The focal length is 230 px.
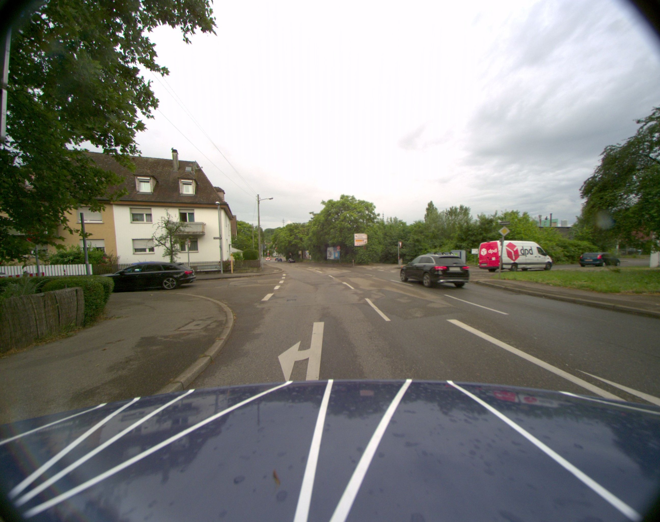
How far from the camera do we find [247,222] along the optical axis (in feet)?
255

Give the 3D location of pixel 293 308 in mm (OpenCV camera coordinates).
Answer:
(-1278, 1533, 7887)

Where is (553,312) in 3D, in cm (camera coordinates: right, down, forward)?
(654, 143, 683)

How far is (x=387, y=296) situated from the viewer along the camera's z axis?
32.1ft

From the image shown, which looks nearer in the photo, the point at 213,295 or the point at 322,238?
the point at 213,295

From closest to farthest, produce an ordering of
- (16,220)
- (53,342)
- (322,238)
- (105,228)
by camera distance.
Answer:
1. (53,342)
2. (16,220)
3. (105,228)
4. (322,238)

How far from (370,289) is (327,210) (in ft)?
82.0

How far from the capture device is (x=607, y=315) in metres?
6.49

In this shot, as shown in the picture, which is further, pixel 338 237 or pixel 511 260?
pixel 338 237

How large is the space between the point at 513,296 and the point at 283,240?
219 feet

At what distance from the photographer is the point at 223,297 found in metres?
10.3

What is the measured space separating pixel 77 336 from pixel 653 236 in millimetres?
18722

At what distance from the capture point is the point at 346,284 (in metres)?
13.9

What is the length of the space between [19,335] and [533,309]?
11.9 metres

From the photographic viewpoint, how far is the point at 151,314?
6755 mm

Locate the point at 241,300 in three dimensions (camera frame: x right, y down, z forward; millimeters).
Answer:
(-3711, 1522, 9517)

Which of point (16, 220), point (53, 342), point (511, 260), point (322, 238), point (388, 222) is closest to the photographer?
point (53, 342)

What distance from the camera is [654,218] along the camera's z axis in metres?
9.04

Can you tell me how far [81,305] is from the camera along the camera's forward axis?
16.1 feet

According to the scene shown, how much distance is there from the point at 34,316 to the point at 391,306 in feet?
26.7

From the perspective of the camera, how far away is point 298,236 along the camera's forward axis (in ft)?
243

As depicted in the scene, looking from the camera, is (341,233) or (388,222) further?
(388,222)

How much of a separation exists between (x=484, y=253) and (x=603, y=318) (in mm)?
14401
